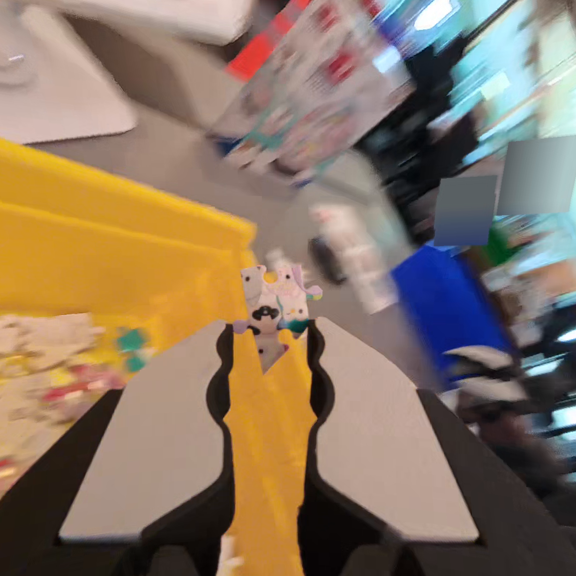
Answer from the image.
Looking at pixel 94,416 and pixel 139,166, the one further back is pixel 139,166.
The camera's distance to pixel 166,337 comes out to 11 in.
Pixel 245,63 and pixel 166,337 are 84 in apart.
Of pixel 168,482 and pixel 489,14, the one with the larger depth is pixel 489,14.
The straight-line distance between pixel 126,192 and pixel 139,166 is 8 in.
Ranking pixel 245,63 and pixel 126,192 by depth, the farther comes out as pixel 245,63.
